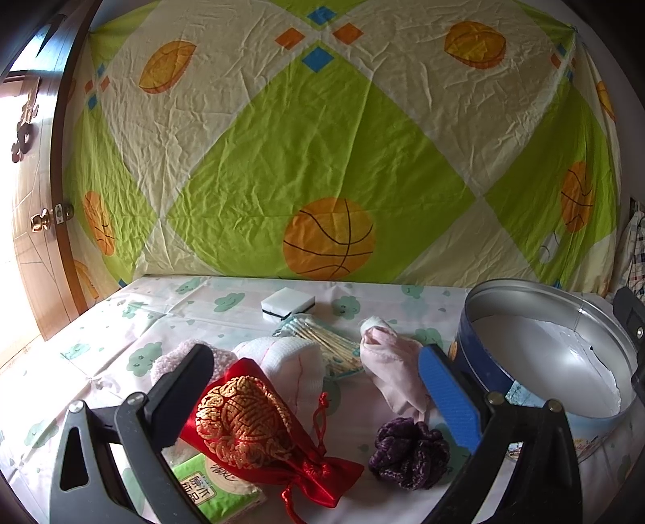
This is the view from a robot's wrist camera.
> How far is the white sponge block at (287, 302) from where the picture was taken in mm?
325 mm.
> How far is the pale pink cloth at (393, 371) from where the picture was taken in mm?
178 mm.
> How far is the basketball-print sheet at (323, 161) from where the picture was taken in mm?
328 mm.
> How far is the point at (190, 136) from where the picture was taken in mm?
329 mm.
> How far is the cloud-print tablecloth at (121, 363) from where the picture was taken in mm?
221 mm.
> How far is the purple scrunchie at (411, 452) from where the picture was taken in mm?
120 mm.
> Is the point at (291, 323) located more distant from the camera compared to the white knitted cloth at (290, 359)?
Yes.
